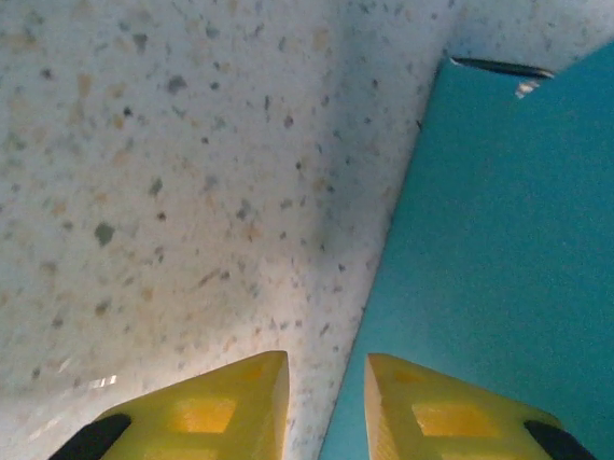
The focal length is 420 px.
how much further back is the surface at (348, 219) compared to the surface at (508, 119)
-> 1.1 inches
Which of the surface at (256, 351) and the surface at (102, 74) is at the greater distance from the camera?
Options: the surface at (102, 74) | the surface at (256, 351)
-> the surface at (256, 351)
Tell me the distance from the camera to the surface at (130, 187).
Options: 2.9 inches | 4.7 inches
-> 2.9 inches
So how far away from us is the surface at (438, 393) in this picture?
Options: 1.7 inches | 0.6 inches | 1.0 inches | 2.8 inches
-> 2.8 inches
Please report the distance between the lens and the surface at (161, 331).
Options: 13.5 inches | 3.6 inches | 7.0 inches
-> 3.6 inches
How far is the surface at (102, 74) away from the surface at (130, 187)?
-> 0.8 inches
